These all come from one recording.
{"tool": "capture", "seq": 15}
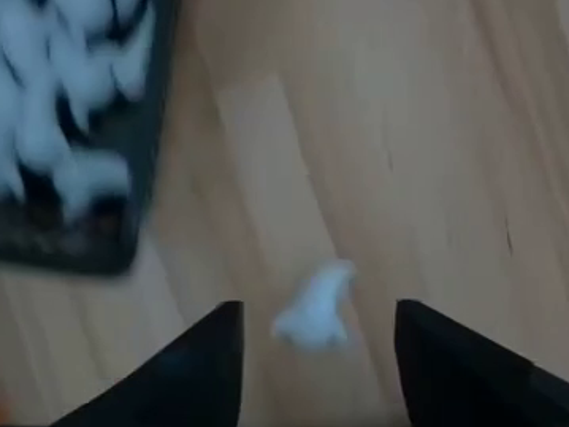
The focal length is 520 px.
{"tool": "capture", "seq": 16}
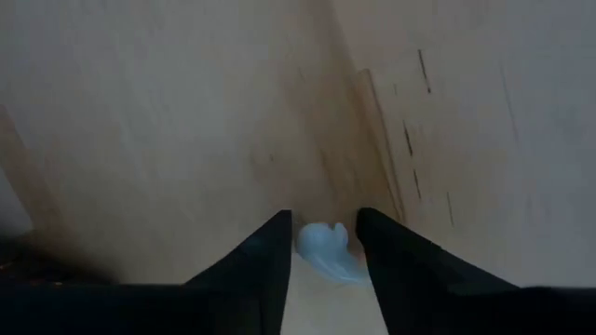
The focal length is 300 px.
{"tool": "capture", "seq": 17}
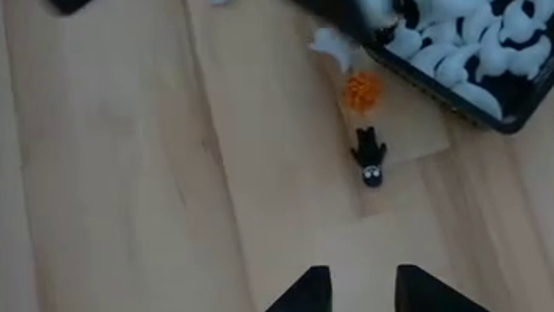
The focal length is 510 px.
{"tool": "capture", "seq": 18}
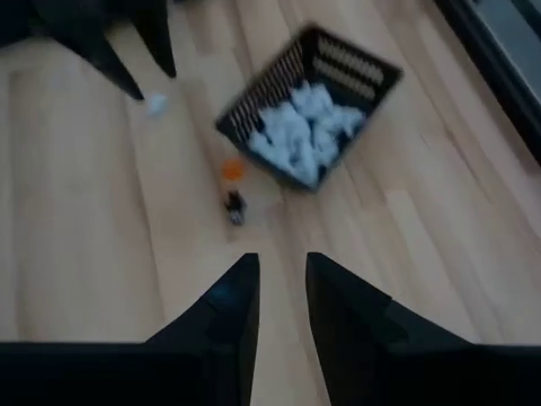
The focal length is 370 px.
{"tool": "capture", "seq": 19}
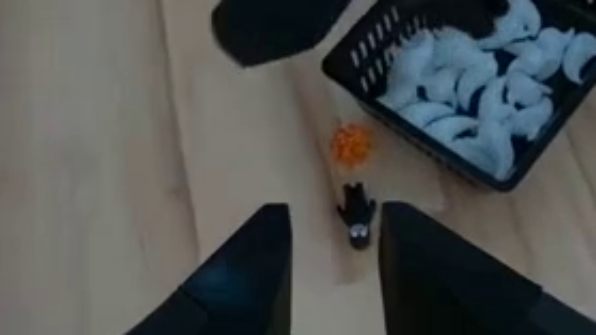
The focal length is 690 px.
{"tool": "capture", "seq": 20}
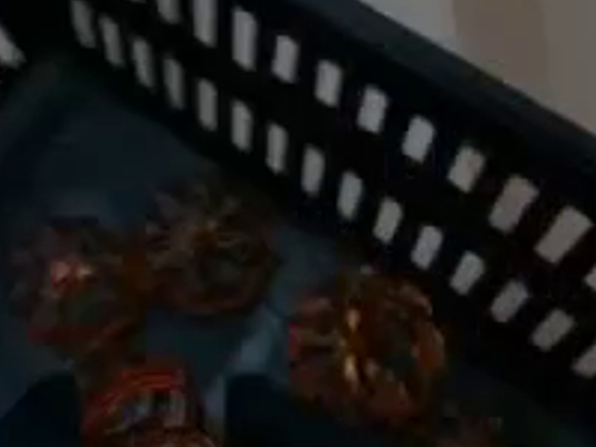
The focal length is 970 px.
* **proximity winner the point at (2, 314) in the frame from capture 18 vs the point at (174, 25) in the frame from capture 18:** The point at (2, 314) in the frame from capture 18.
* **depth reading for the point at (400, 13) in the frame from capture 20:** 176 mm.
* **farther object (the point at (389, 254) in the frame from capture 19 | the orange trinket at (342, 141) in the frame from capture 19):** The orange trinket at (342, 141) in the frame from capture 19.
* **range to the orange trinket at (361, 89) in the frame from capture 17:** 306 mm.
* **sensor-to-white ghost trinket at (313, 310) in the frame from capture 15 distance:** 176 mm.
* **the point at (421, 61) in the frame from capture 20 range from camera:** 115 mm.
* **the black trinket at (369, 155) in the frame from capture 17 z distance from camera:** 292 mm.
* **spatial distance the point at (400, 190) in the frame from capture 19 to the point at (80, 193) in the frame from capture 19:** 184 mm.
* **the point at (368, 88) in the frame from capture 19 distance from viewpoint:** 389 mm.
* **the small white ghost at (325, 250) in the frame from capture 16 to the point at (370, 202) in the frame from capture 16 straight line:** 20 mm.
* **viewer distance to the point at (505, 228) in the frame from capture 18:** 352 mm.
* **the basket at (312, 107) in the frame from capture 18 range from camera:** 390 mm.
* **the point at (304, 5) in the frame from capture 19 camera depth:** 248 mm.
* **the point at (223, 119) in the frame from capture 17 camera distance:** 329 mm.
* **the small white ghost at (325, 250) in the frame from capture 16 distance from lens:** 93 mm.
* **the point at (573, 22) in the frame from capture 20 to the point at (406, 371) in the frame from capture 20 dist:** 67 mm.
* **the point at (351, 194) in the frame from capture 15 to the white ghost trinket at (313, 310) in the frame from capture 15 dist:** 41 mm.
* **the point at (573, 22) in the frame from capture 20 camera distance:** 174 mm.
